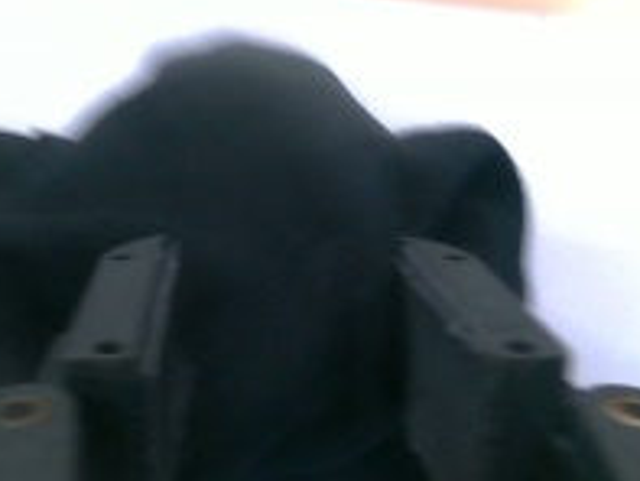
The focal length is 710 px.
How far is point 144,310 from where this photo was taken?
8.1 cm

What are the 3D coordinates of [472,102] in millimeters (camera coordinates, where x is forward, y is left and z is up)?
(305, -62, 57)

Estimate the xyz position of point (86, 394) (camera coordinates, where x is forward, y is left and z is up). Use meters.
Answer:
(0.070, 0.024, -0.016)

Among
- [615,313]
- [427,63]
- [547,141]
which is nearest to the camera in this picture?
[615,313]

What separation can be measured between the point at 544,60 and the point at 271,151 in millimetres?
246

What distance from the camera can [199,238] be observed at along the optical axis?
0.111 meters

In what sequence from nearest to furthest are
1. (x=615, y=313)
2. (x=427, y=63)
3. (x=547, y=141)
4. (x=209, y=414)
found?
(x=209, y=414) → (x=615, y=313) → (x=547, y=141) → (x=427, y=63)

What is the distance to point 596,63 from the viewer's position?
1.075 feet

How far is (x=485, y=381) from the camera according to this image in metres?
0.074

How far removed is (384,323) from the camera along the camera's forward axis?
0.326 ft

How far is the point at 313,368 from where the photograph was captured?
99 millimetres

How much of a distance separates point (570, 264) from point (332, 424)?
0.154 meters

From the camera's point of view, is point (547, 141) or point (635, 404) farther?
point (547, 141)

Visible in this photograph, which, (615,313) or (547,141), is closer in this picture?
(615,313)

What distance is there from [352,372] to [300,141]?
4.0 cm

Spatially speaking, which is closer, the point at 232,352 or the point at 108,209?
the point at 232,352

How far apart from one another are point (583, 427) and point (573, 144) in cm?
23.1

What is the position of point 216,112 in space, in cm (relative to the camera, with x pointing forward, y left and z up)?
(12.2, 1.8, 2.2)

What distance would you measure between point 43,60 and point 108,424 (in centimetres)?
31.1

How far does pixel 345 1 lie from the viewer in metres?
0.381

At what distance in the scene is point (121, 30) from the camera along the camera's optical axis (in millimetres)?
360

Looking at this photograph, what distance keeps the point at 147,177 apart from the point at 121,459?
0.203 feet

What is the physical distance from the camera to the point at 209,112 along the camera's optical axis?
0.402 ft
